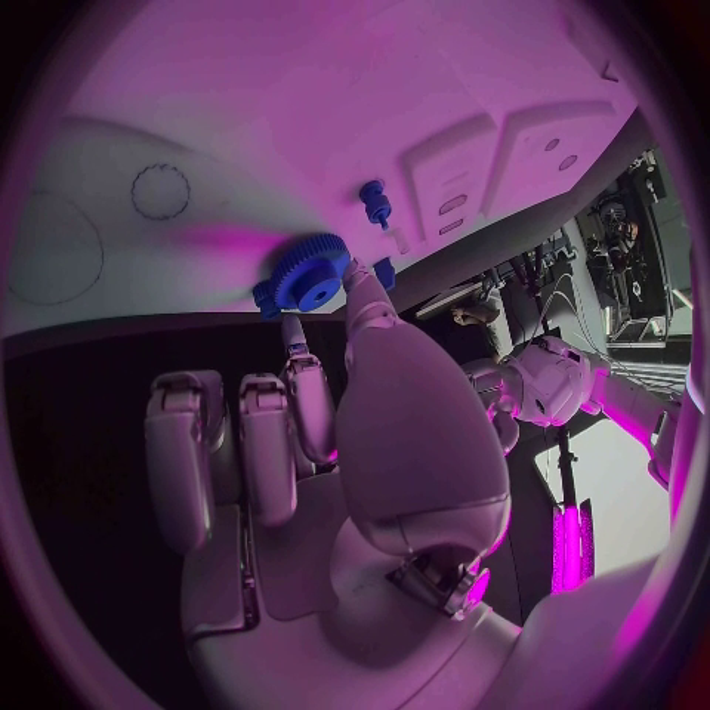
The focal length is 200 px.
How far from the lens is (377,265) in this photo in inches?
7.72

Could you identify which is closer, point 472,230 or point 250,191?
point 250,191

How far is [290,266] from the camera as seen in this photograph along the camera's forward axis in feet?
0.372

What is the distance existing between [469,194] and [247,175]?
5.68 inches

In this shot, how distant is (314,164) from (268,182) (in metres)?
0.020

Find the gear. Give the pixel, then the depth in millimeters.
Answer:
(308, 280), 122 millimeters

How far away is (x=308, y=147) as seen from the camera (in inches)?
2.40

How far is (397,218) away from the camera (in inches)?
5.22

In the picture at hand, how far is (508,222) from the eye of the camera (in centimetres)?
19.8

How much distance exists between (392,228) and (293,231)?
0.081m

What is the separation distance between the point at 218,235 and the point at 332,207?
0.062 m

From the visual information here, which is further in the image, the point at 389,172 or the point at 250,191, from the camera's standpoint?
the point at 389,172

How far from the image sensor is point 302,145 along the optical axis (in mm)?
59

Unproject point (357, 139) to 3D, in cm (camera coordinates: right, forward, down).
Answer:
(0.3, 6.5, -7.2)

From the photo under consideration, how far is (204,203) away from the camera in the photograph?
0.060 m

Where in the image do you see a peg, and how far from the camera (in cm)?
(377, 200), 9.4 cm

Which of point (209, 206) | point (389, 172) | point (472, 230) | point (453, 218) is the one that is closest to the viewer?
point (209, 206)

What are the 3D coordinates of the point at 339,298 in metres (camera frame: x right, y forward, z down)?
(-0.013, 0.258, -0.059)

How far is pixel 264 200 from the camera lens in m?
0.076
